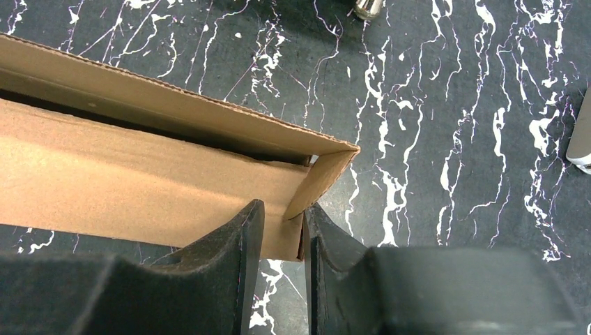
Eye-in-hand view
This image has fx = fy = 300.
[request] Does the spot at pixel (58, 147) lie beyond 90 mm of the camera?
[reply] Yep
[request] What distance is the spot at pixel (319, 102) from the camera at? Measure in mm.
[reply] Estimated at 265 mm.
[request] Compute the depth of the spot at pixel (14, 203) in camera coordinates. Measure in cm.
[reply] The camera is 14.8 cm from the spot at pixel (14, 203).
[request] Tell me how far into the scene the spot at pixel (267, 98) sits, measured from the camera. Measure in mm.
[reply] Approximately 255 mm.
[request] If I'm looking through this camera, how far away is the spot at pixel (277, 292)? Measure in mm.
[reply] Its depth is about 235 mm.
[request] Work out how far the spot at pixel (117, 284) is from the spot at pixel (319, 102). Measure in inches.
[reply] I'd say 9.6 in.
